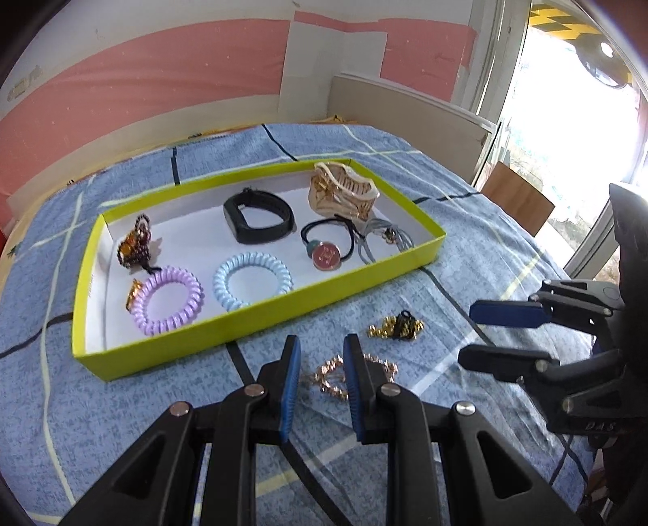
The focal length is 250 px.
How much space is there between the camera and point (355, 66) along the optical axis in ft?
3.155

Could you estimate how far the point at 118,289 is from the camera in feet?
0.477

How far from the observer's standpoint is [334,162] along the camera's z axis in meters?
0.246

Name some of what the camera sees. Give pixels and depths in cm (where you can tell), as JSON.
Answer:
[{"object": "rose-gold jewelled clip", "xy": [330, 378], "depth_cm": 12.9}, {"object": "black band", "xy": [259, 219]}, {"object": "lime-green tray", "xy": [259, 324], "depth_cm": 13.5}, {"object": "beige board", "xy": [409, 109], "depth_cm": 80.6}]

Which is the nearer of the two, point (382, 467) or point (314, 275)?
point (382, 467)

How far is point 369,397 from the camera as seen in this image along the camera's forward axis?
7.5cm

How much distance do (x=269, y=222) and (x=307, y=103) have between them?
1.332 meters

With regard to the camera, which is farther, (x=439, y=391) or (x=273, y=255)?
(x=273, y=255)

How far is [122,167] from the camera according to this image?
266mm

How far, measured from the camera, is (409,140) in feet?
2.878

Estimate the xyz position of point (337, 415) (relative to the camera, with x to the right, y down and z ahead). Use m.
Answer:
(0.009, 0.073, 0.118)

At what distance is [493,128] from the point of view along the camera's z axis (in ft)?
1.874

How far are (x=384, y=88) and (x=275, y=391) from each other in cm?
122.2

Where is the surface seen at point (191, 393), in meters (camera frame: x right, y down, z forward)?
(-0.070, 0.063, 0.112)

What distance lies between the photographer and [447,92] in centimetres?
66.8

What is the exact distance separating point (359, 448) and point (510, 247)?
31.2cm

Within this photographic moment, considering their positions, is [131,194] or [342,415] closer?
[342,415]

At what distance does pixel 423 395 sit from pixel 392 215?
0.569ft
